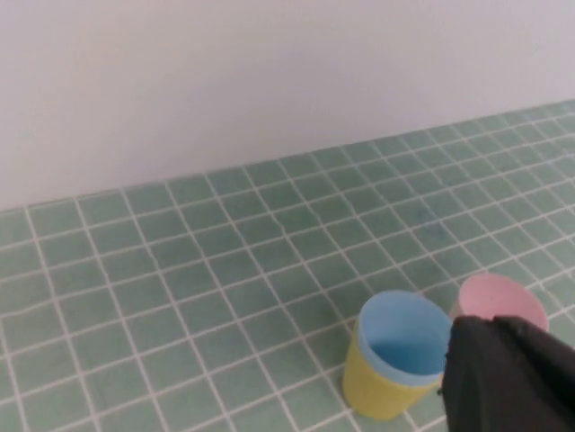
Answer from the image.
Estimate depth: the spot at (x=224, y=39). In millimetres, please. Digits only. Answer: 487
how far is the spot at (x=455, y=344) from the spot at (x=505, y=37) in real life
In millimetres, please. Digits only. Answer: 632
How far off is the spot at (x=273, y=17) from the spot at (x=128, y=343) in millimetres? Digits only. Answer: 309
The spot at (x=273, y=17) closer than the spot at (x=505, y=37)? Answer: yep
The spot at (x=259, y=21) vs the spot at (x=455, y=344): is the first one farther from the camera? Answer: yep
